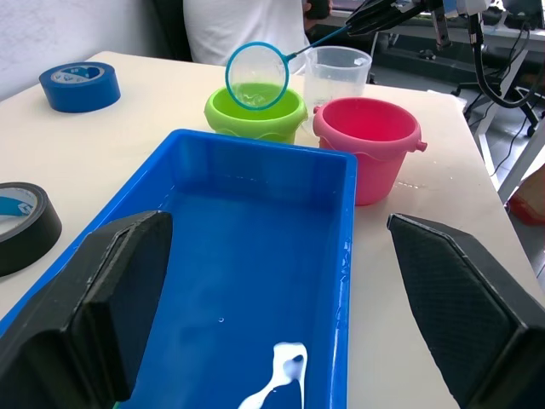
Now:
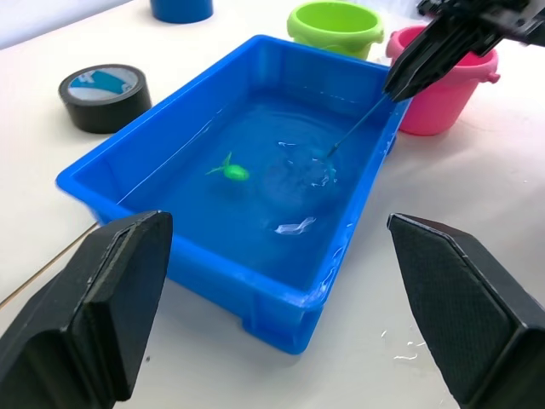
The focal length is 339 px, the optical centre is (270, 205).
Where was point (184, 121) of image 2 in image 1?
hidden
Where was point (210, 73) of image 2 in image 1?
[130, 189]
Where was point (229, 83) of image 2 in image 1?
[153, 190]
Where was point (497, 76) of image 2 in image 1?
[424, 144]
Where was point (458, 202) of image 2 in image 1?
hidden
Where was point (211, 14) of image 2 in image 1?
[118, 97]
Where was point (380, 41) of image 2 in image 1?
[304, 119]
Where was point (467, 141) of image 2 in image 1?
[406, 203]
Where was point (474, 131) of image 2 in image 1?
[409, 191]
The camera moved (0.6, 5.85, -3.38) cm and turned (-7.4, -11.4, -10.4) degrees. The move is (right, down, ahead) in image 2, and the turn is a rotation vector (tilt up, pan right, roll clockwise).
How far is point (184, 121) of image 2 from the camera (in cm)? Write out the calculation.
Same point in image 1: hidden, so can't triangulate
Depth by eye ~ 29.9 cm
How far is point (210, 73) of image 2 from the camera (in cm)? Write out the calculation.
Same point in image 1: (130, 189)
Lens distortion: small
With the camera's turn undone = (130, 189) rotated by (7.4, 11.4, 10.4) degrees = (211, 129)
Disparity in y = 129 - 73 = 56 px
Pixels from centre = 129 - 205 = -76 px
Depth = (focal length * move down - pixels from centre * move ahead) / disparity = (339 * 5.85 - (-76) * (-3.38)) / 56 = (1983.15 - 256.88) / 56 = 1726.27 / 56 = 30.8 cm
